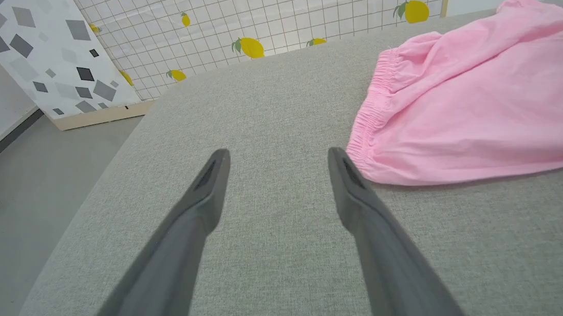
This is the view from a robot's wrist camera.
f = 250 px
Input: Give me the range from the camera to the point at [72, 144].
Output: 1.165 m.
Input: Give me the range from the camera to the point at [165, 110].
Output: 0.403 m.
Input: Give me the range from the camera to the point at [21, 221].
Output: 0.869 m.
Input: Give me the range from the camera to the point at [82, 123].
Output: 1.221 m.
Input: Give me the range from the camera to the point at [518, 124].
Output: 0.186 m.
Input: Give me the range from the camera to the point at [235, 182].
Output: 0.247 m.
